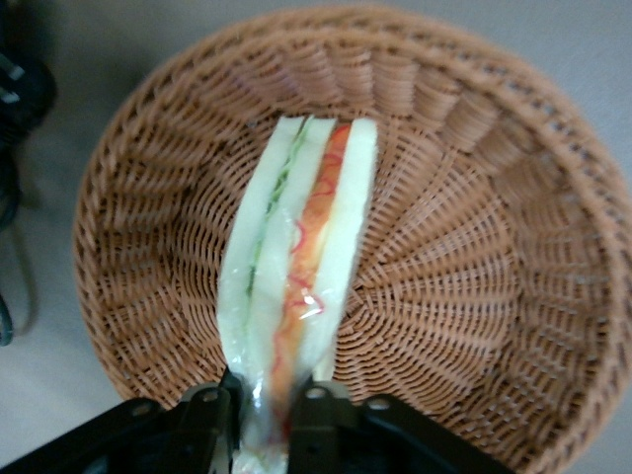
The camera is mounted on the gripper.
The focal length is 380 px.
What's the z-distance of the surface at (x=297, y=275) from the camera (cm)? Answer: 14.1 centimeters
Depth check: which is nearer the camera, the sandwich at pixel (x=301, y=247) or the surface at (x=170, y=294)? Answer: the sandwich at pixel (x=301, y=247)
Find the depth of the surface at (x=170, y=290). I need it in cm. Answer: 25.9 centimeters
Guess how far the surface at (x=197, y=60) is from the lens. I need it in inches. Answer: 6.7 inches
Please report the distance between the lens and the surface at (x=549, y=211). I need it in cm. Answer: 17.8 centimeters
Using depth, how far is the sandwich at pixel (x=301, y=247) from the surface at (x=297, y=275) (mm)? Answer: 11 millimeters
